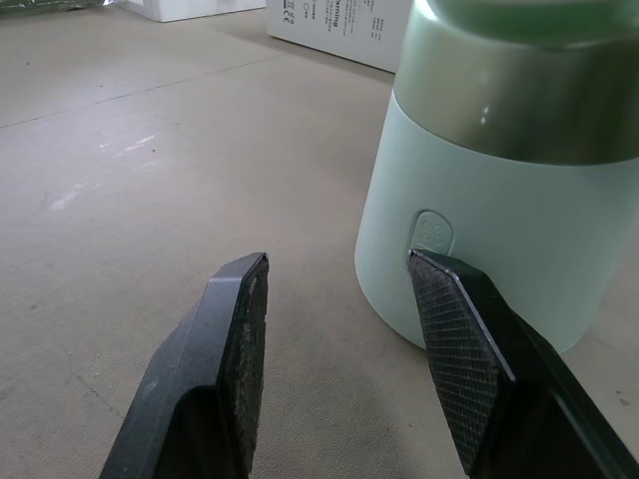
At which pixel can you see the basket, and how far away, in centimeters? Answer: I'd need a view that shows the basket, and this one doesn't.
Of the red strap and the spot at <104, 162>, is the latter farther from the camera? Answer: There isn't a red strap in this view.
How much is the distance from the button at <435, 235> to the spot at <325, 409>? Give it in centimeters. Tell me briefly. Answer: Looks like 5.3 centimetres.
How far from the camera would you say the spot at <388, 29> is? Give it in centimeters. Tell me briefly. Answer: It's 29.3 centimetres away.
